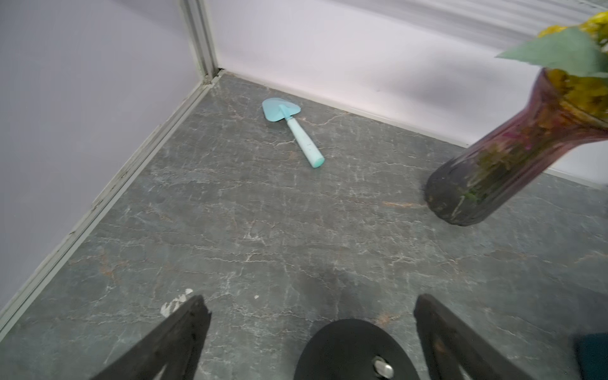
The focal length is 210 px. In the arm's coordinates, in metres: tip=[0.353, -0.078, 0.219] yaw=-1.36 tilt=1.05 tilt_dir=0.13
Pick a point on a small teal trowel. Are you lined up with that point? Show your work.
Small teal trowel: pixel (277, 108)
Going straight down, the gripper lands at: (283, 326)
Error right in the image ≈ -0.031 m
Error up in the image ≈ 0.345 m
Image right, in the arm's axes = (cos(yaw), sin(yaw)) = (cos(-1.36), sin(-1.36)) = (0.209, -0.978)
Image up, in the arm's axes = (-sin(yaw), cos(yaw)) = (0.978, 0.209)
Move = error right * image right + error up * image up = -0.031 * (0.209, -0.978) + 0.345 * (0.978, 0.209) = (0.331, 0.102) m
New position = tip + move = (0.353, -0.078) + (0.331, 0.102) = (0.684, 0.024) m
Length of the move = sqrt(0.331^2 + 0.102^2) = 0.346 m
Lined up (within 0.02 m)? 0.346 >= 0.02, so no
